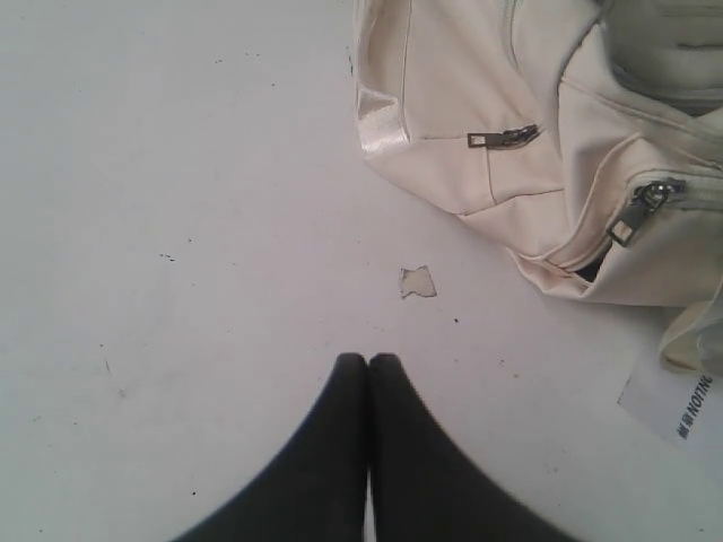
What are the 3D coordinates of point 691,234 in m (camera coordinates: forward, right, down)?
(0.242, 0.143, -0.005)

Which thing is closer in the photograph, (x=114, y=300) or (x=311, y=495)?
(x=311, y=495)

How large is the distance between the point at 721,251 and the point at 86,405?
0.30 meters

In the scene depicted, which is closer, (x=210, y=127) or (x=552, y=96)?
(x=552, y=96)

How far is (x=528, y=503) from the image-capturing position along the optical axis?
0.25 metres

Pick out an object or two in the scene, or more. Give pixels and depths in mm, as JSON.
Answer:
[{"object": "small torn scrap", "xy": [418, 281], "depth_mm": 323}]

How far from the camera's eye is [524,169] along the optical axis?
1.035 feet

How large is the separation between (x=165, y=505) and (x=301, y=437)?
0.588 ft

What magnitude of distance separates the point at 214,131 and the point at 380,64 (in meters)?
0.12

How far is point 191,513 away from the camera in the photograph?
229 mm

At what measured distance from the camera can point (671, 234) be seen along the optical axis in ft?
0.80

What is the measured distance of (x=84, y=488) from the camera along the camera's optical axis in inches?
9.05

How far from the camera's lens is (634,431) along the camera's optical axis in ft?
0.91

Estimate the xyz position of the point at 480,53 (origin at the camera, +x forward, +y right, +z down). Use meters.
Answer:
(0.373, 0.081, -0.129)

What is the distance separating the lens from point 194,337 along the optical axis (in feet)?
0.92

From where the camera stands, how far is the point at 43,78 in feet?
1.28

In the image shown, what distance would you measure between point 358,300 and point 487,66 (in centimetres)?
18.2

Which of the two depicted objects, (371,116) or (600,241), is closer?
(600,241)
